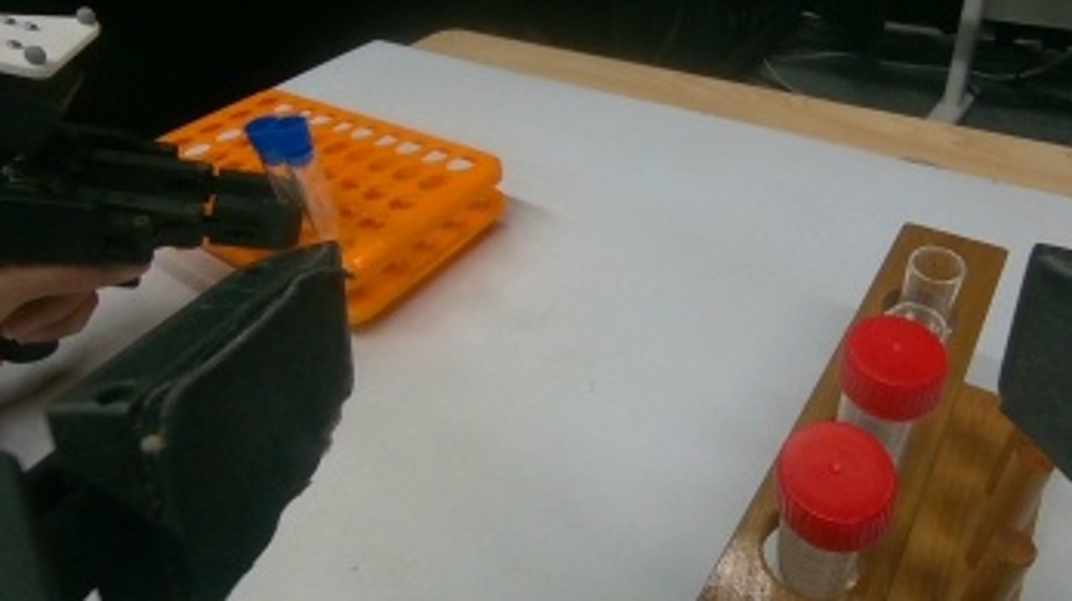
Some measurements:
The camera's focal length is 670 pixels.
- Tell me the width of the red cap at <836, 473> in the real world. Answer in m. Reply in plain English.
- The red cap at <836, 473> is approximately 0.020 meters in width.
